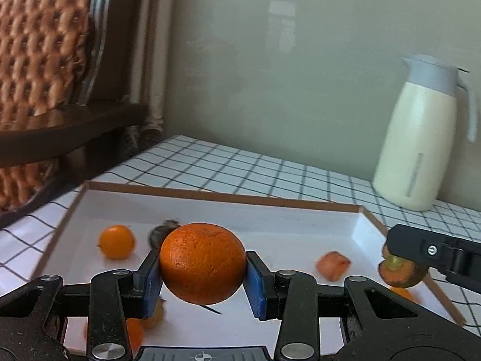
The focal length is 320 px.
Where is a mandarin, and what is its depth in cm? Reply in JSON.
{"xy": [202, 259], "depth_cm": 12.4}
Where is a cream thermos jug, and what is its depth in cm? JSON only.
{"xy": [417, 144], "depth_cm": 45.7}
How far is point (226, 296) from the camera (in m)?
0.127
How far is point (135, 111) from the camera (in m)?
0.636
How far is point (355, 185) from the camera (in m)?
0.571
